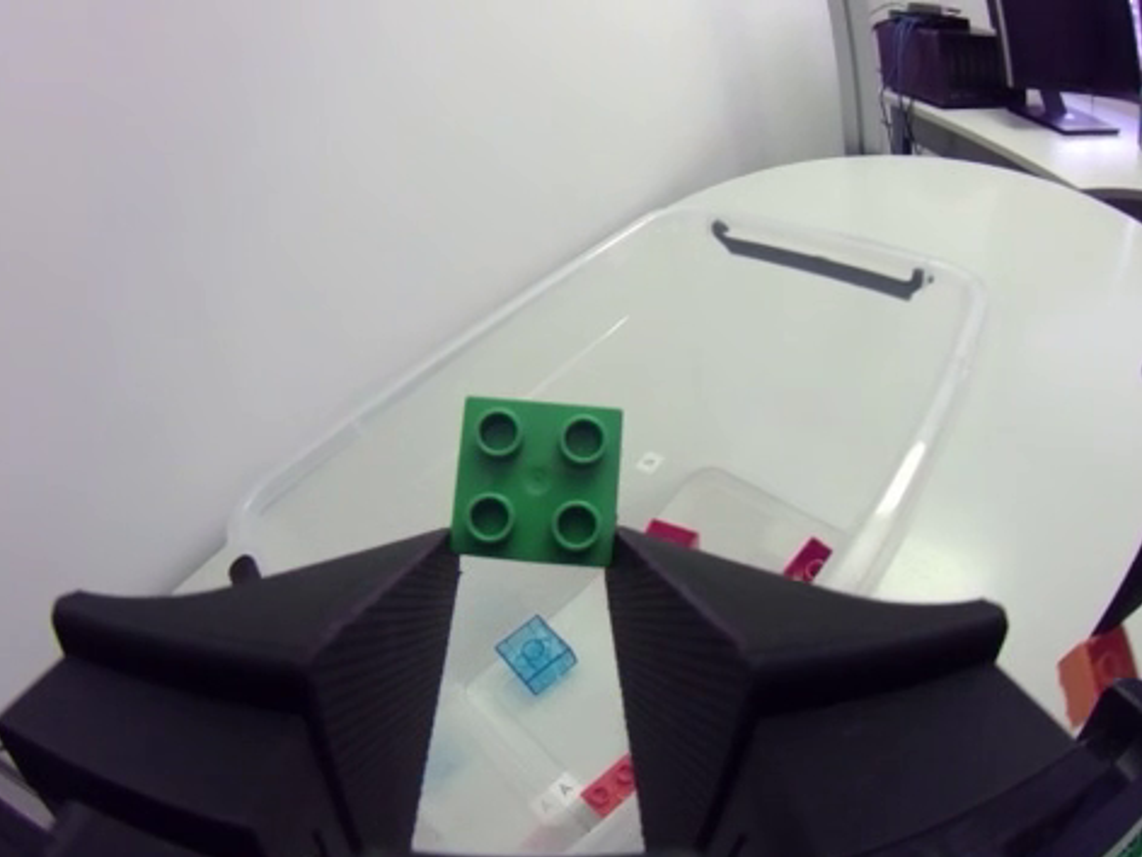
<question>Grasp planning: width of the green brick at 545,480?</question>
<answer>0.030 m</answer>
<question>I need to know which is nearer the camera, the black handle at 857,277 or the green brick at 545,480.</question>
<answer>the green brick</answer>
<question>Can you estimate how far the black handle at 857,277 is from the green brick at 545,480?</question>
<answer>0.207 m</answer>
